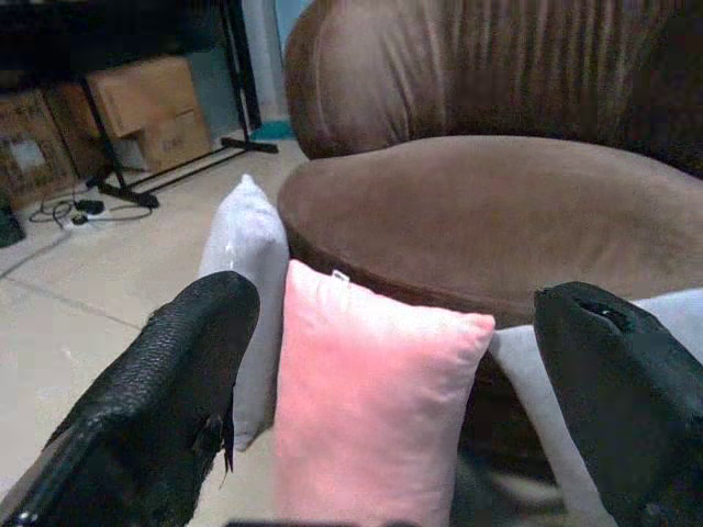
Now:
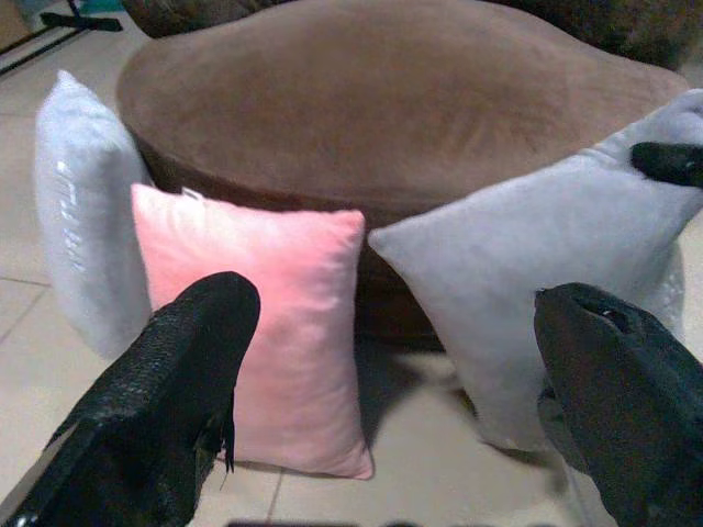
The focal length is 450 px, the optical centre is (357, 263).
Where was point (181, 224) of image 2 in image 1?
[327, 298]
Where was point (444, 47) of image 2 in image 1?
[573, 179]
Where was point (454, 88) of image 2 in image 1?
[583, 213]
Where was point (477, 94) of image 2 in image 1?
[607, 220]
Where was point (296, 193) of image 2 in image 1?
[428, 289]
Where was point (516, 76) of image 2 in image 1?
[647, 207]
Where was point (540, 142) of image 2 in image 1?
[675, 267]
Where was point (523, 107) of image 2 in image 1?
[655, 234]
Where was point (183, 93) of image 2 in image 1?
[340, 199]
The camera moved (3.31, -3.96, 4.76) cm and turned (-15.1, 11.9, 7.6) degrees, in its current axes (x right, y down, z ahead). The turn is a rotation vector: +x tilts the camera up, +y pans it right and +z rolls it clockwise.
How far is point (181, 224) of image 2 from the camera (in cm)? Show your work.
In image 1: (327, 298)
Lens distortion: small
With the camera's turn undone = (327, 298) rotated by (15.1, -11.9, -7.6) degrees = (226, 188)
Disparity in x = 226 - 181 = 45 px
Pixels from centre = 226 - 357 = -131 px
Depth = (focal length * move right - pixels from centre * move ahead) / disparity = (450 * 3.31 - (-131) * 4.76) / 45 = (1489.5 - (-623.56)) / 45 = 2113.06 / 45 = 47.0 cm
